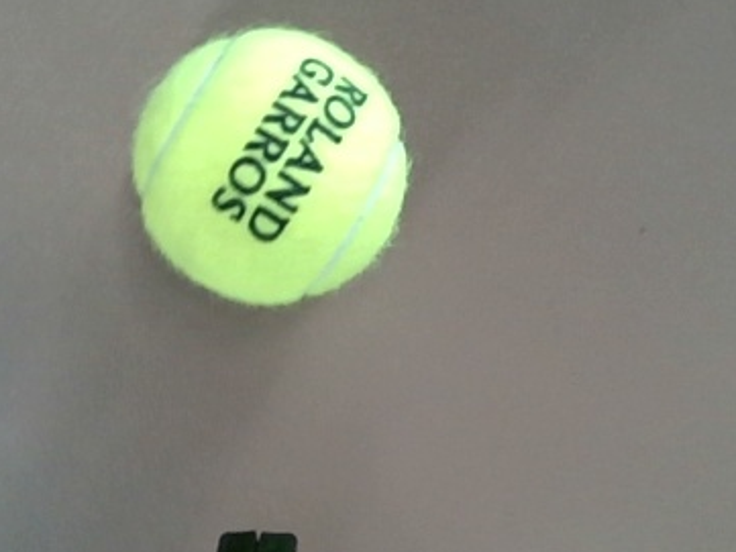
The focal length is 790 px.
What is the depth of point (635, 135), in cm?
24.4
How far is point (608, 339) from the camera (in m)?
0.261
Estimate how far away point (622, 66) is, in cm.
23.7
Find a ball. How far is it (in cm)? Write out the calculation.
Position in the image: (272, 168)
Edges: (140, 196), (400, 135)
Size in the image = √((400 - 140)² + (196 - 135)²) = 267 px
Actual size ≈ 6.1 cm
Distance from the camera = focal length · actual size / size in the image = 790 · 6.1 / 267 = 18.0 cm
